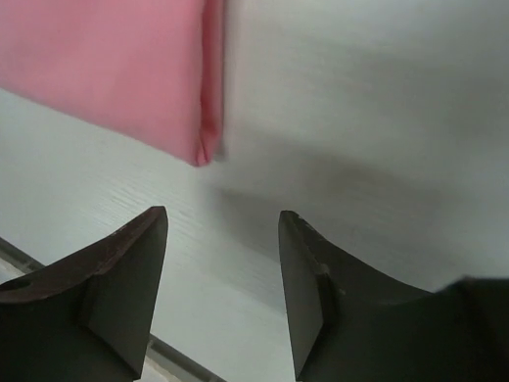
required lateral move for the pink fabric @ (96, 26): left
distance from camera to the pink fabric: 6 in
